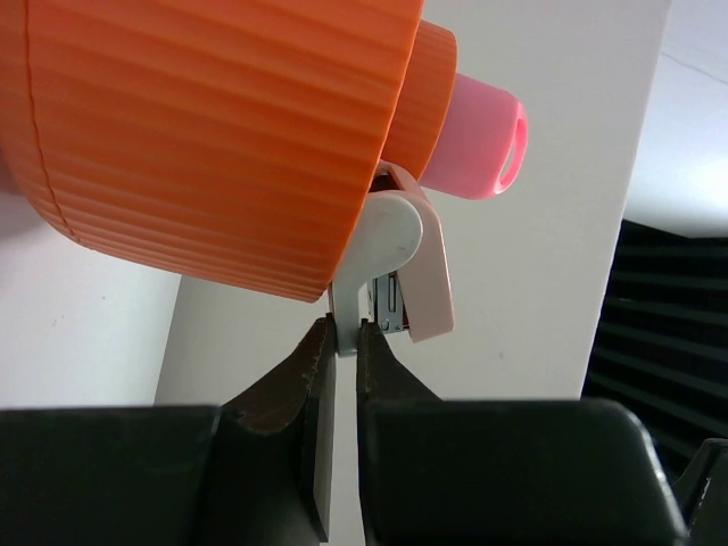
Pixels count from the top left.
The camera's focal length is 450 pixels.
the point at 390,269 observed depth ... 13.1 cm
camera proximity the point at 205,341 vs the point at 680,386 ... the point at 205,341
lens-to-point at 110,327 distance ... 25.8 cm
